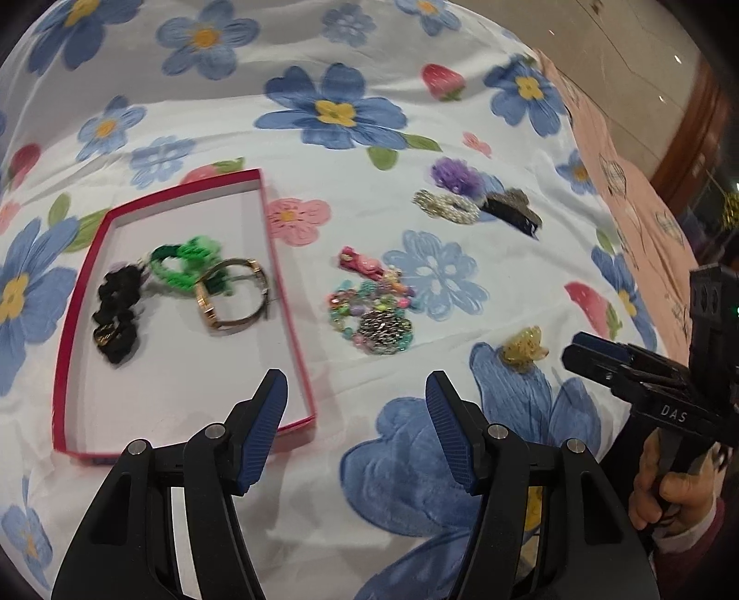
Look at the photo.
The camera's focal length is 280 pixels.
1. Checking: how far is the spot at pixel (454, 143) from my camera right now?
Around 19.1 inches.
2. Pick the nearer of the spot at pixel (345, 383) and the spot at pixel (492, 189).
The spot at pixel (345, 383).
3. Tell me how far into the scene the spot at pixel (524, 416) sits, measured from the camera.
Around 7.3 inches.
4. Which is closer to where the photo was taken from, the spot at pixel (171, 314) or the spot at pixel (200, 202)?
The spot at pixel (171, 314).
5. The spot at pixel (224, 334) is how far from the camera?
Around 7.9 inches.
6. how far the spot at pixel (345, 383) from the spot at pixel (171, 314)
Around 6.1 inches.
